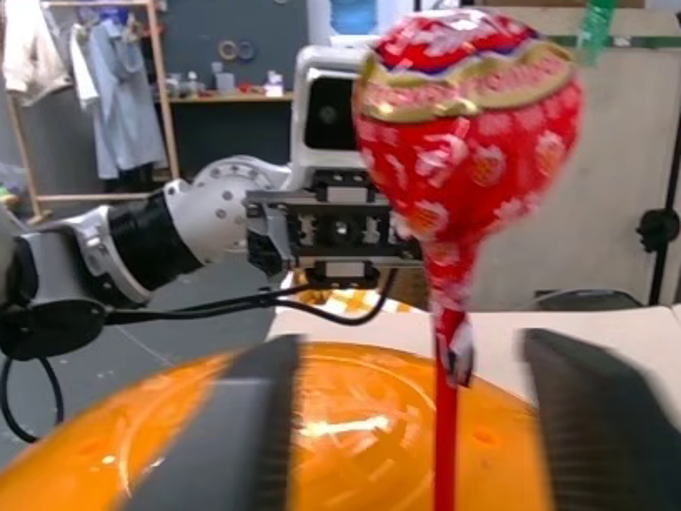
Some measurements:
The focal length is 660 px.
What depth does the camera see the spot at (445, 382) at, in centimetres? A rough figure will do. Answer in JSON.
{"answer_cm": 9}
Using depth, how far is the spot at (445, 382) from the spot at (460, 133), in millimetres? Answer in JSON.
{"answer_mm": 35}
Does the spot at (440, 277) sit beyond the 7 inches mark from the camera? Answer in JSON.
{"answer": false}
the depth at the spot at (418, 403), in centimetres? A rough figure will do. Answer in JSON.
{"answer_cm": 15}
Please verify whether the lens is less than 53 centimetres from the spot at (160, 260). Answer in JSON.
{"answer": true}
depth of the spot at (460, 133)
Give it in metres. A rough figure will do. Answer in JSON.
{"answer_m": 0.08}
